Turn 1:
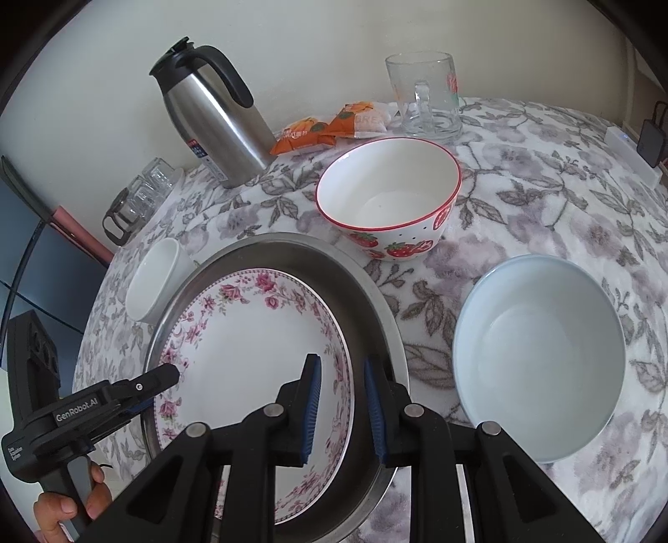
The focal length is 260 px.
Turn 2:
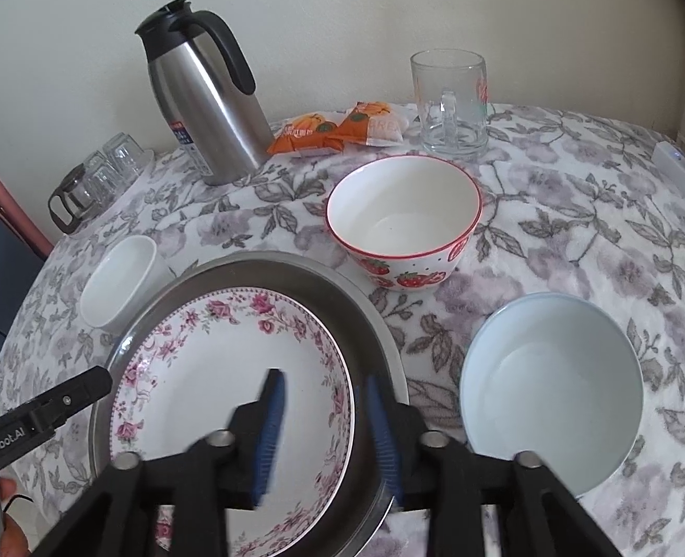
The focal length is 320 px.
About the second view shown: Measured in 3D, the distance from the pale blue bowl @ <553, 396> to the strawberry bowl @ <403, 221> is 0.195 m.
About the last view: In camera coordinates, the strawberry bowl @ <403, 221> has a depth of 0.289 m.
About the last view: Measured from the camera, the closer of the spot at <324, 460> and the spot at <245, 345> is the spot at <324, 460>.
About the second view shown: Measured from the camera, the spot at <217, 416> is 0.193 m away.
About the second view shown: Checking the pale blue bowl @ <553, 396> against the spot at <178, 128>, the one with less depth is the pale blue bowl @ <553, 396>.
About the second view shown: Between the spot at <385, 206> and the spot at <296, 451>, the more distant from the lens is the spot at <385, 206>.
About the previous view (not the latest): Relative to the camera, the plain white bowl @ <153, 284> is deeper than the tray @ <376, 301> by 0.157 m.
